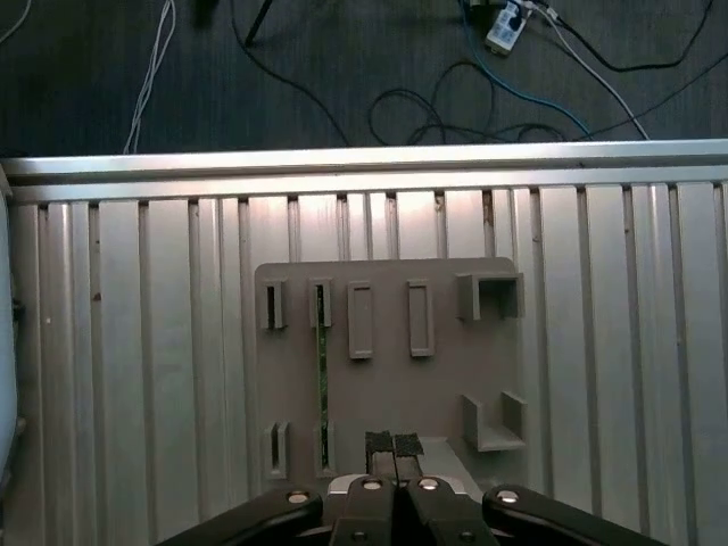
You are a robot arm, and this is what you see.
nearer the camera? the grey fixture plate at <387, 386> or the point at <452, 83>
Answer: The grey fixture plate at <387, 386>
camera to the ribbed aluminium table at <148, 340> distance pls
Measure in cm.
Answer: 35.7 cm
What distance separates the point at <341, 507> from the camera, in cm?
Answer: 11.1 cm
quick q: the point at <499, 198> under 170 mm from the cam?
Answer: No
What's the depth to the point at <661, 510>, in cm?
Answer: 36.5 cm
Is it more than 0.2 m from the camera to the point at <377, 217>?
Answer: Yes
